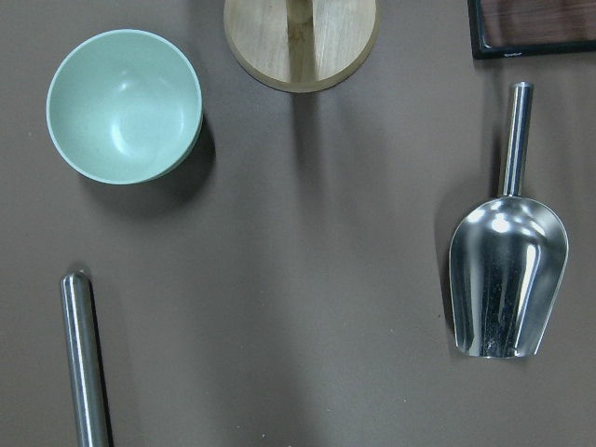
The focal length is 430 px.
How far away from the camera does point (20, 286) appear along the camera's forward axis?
0.414m

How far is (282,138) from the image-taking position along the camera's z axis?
412 millimetres

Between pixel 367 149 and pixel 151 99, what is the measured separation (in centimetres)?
21.2

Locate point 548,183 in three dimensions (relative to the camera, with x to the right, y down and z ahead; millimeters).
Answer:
(231, -35, 397)

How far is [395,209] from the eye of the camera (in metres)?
0.402

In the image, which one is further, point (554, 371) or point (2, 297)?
point (2, 297)

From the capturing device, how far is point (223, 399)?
0.399m

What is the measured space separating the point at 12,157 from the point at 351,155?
332 mm

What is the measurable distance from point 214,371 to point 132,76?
28.7cm

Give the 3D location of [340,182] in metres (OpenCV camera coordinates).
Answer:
(0.039, -0.037, 0.406)

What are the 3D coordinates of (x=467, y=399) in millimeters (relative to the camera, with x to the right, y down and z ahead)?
(153, 161, 389)

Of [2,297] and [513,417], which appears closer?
[513,417]

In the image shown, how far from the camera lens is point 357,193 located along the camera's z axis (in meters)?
0.405

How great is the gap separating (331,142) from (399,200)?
84 millimetres

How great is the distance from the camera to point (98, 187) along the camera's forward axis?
0.417 metres

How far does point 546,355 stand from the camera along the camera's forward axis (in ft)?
1.272

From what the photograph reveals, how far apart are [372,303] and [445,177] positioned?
0.445 feet

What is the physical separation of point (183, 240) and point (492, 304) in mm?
283

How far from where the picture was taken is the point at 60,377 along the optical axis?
0.406m

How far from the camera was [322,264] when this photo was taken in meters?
0.402

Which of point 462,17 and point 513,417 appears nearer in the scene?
point 513,417
